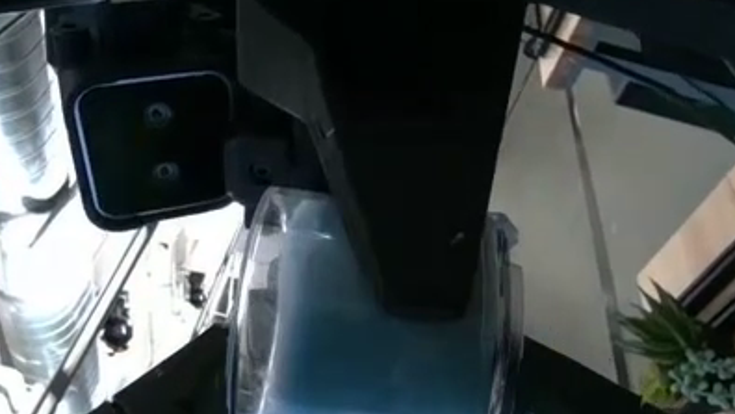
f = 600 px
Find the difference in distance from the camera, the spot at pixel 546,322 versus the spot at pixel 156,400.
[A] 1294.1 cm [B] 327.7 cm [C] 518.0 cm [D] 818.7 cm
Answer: B
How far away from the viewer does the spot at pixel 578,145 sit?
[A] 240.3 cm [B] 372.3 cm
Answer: B
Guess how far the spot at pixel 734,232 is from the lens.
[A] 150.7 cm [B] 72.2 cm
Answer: B
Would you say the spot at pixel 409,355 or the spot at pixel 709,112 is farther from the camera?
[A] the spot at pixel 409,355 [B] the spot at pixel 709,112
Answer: B
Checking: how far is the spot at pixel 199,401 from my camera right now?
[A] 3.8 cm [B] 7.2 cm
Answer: B
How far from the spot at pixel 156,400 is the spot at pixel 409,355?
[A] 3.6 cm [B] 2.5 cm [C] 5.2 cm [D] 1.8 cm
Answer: A
